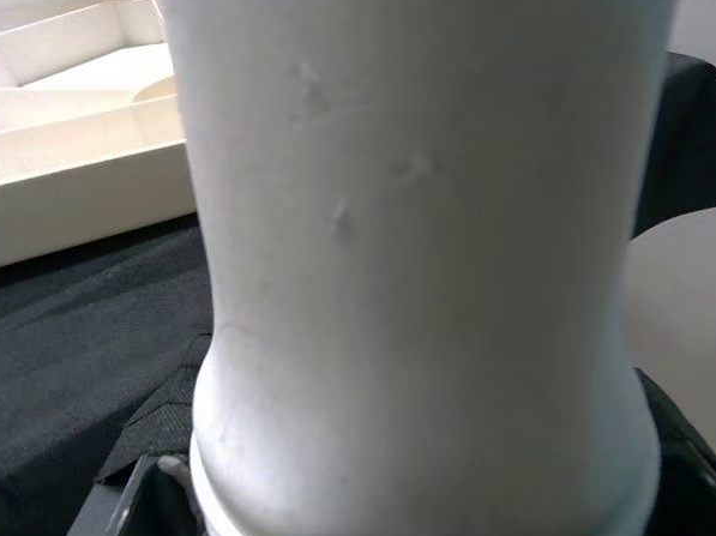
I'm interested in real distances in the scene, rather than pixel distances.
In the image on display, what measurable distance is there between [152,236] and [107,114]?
63mm

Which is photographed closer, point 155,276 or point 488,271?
point 488,271

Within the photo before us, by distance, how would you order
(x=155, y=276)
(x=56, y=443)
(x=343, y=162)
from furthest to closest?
(x=155, y=276) → (x=56, y=443) → (x=343, y=162)

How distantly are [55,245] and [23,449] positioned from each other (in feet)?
0.29

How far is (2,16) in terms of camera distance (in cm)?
34.5

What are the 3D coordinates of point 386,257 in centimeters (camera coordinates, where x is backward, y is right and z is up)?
(-4.8, 0.3, 0.1)

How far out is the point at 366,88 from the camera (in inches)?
1.66

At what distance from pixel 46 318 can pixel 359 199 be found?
0.16 meters

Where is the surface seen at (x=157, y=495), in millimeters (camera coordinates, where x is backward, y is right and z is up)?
(-64, -27, -31)

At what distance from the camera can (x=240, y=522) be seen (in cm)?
5.8

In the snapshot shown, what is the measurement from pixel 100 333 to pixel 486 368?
143mm

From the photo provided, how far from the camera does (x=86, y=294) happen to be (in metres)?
0.17

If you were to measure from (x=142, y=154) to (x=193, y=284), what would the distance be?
0.193ft

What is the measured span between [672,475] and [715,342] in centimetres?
52.3

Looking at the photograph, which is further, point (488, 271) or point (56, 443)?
point (56, 443)

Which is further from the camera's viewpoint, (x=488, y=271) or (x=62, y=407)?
(x=62, y=407)

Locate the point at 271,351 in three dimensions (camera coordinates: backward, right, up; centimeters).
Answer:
(-5.7, -1.0, -1.0)

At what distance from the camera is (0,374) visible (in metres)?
0.15

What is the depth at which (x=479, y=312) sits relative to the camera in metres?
0.05

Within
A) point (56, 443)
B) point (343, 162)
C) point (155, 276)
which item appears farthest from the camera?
point (155, 276)

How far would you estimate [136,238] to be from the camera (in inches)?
7.80

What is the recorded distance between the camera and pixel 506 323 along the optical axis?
5.3 cm

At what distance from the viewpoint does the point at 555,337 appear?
0.187 feet
